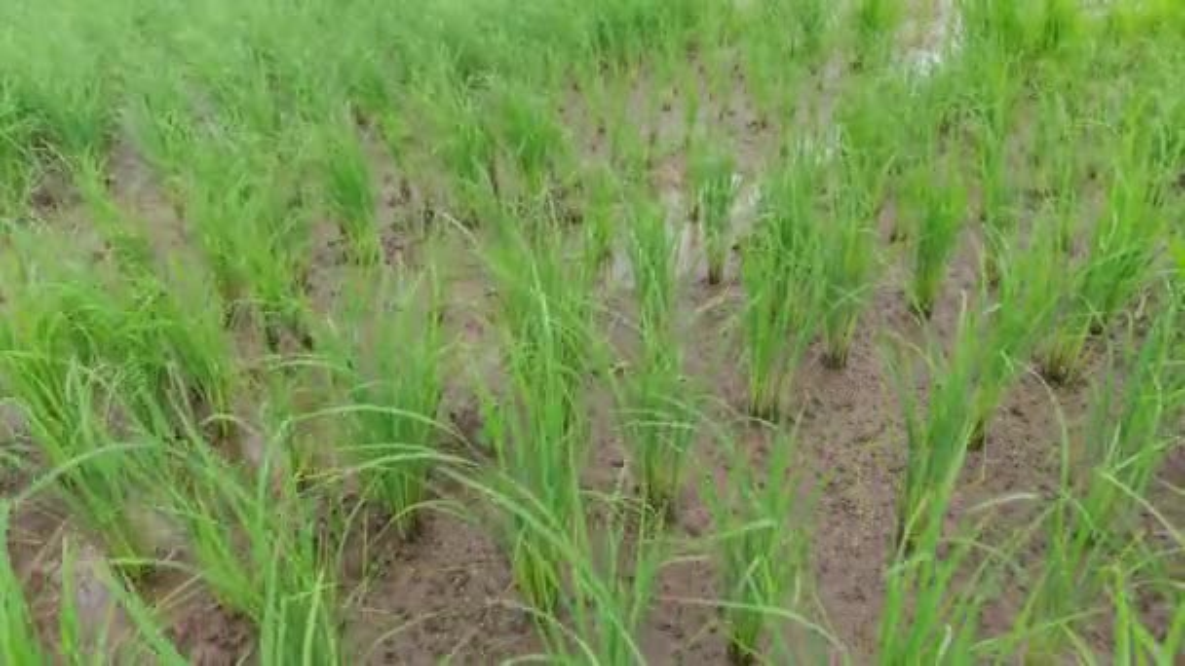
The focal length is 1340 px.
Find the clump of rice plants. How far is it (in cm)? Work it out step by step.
Pixel: (538, 406)
Edges: (538, 234), (538, 612)
Size in pixels = 612 − 234 = 378 px
Real size ≈ 43.0 cm
Distance = focal length × real size ÷ size in pixels = 1340 × 43.0 ÷ 378 = 152.4 cm
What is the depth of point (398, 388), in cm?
153.0
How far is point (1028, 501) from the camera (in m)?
1.615
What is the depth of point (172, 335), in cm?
170.0
